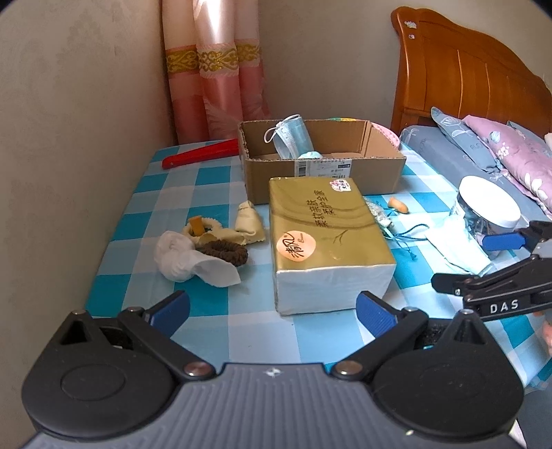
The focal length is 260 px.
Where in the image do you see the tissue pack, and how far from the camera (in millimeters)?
(328, 238), 202 millimeters

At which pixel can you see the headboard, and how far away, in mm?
(462, 76), 855 mm

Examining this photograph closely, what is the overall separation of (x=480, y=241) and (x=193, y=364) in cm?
34.2

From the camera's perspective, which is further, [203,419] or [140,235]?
[140,235]

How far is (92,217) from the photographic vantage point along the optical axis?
0.26 meters

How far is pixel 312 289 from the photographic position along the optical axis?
194 mm

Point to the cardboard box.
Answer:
[324, 173]

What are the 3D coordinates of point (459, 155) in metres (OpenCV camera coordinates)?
(0.736, -0.303, 0.785)

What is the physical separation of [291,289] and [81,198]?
251 millimetres

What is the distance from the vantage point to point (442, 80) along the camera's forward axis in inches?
34.28

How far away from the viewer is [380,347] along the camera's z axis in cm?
6.8

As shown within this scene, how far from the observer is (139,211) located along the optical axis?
33.8cm

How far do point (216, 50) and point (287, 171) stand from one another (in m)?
0.35

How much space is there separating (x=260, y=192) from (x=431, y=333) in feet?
0.89

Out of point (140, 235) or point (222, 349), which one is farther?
point (140, 235)

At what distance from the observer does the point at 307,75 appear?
3.317ft

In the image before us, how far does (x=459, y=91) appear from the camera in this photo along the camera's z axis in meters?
0.90

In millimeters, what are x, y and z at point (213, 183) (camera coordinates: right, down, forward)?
(-92, -76, 388)

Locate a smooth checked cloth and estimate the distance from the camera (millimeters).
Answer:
[214, 304], 227 millimeters

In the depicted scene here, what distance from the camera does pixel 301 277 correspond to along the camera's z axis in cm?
18.4

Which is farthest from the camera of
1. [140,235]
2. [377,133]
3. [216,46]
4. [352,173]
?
[216,46]
